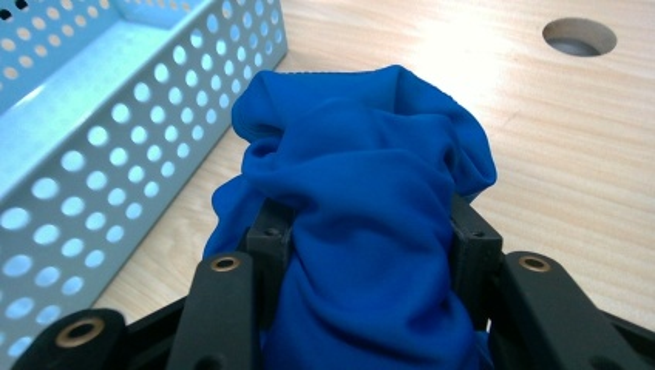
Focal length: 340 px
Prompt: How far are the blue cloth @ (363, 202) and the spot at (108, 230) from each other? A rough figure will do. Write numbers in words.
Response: sixteen centimetres

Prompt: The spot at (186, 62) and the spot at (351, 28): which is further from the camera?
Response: the spot at (351, 28)

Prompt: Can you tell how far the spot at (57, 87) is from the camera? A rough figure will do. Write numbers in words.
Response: twenty-nine centimetres

